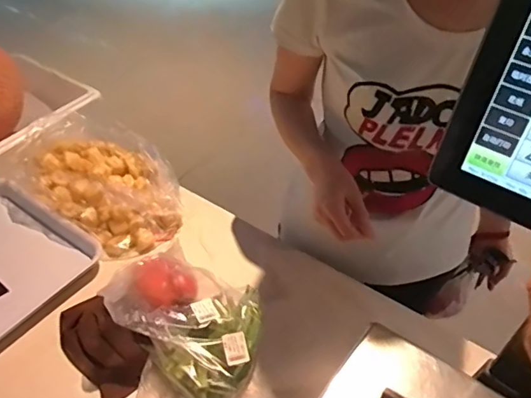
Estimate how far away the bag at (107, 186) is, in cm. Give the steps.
Edges: (41, 131), (172, 238)
Actual size ≈ 30.6 cm
Size in the image = √((172 − 41)² + (238 − 131)²) = 169 px
Focal length ≈ 500 px
Depth = focal length × actual size ÷ size in the image = 500 × 30.6 ÷ 169 = 90.5 cm
